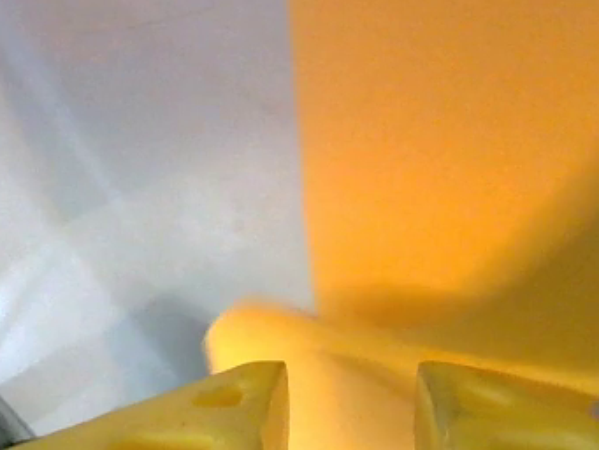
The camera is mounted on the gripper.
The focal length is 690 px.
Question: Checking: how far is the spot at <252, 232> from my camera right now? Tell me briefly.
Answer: I'd say 14.4 centimeters.

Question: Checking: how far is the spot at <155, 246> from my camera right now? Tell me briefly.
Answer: I'd say 18.8 centimeters.

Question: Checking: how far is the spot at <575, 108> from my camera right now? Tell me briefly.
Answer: I'd say 7.4 centimeters.

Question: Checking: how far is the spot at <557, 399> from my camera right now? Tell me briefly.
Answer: I'd say 9.6 centimeters.

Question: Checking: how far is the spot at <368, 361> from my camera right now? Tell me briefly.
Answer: I'd say 12.7 centimeters.

